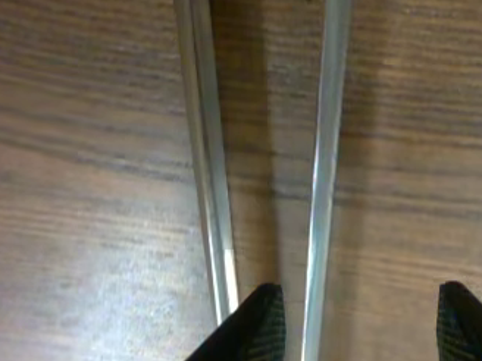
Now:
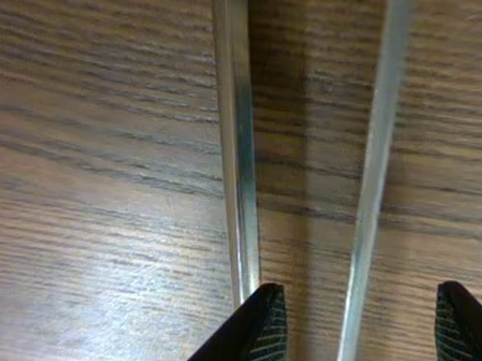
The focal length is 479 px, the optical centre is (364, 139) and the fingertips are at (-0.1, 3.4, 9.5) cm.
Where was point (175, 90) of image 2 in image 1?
[149, 86]
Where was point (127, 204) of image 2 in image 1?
[111, 192]
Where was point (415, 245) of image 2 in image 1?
[371, 222]
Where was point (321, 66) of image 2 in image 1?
[278, 60]
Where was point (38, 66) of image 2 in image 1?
[26, 69]
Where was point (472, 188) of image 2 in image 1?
[420, 167]
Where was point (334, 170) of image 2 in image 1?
[296, 156]
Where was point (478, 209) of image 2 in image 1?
[426, 186]
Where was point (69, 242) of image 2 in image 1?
[61, 229]
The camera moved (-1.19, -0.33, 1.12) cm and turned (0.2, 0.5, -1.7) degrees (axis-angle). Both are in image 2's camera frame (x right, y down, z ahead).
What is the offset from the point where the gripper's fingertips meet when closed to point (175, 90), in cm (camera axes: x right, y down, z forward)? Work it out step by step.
In image 1: (149, 86)
Lens distortion: small
With the camera's turn undone = (149, 86) rotated by (-0.2, -0.5, 1.7) degrees = (146, 81)
Shift in x = 146 − 175 = -29 px
Pixels from centre = 146 − 364 = -218 px
Depth = (focal length × move right − pixels from centre × move ahead) / shift = (479 × (-1.19) − (-218) × 1.12) / (-29) = (-570.01 − (-244.16)) / (-29) = -325.85 / (-29) = 11.2 cm
Right of the camera = (x − centre x) × depth / focal length = (175 − 364) × 11.2 / 479 = -4.4 cm
Down from the camera = (y − centre y) × depth / focal length = (90 − 139) × 11.2 / 479 = -1.1 cm
Offset = (right, down, depth) − fingertips = (-4.4, -1.1, 11.2) − (-0.1, 3.4, 9.5) = (-4.3, -4.5, 1.7) cm
Between the fingers? no
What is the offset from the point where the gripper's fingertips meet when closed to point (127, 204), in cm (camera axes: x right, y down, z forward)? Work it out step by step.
In image 1: (111, 192)
Lens distortion: small
With the camera's turn undone = (111, 192) rotated by (-0.2, -0.5, 1.7) degrees = (104, 186)
Shift in x = 104 − 127 = -23 px
Pixels from centre = 104 − 364 = -260 px
Depth = (focal length × move right − pixels from centre × move ahead) / shift = (479 × (-1.19) − (-260) × 1.12) / (-23) = (-570.01 − (-291.2)) / (-23) = -278.81 / (-23) = 12.1 cm
Right of the camera = (x − centre x) × depth / focal length = (127 − 364) × 12.1 / 479 = -6.0 cm
Down from the camera = (y − centre y) × depth / focal length = (204 − 139) × 12.1 / 479 = 1.6 cm
Offset = (right, down, depth) − fingertips = (-6.0, 1.6, 12.1) − (-0.1, 3.4, 9.5) = (-5.9, -1.8, 2.6) cm
Between the fingers? no
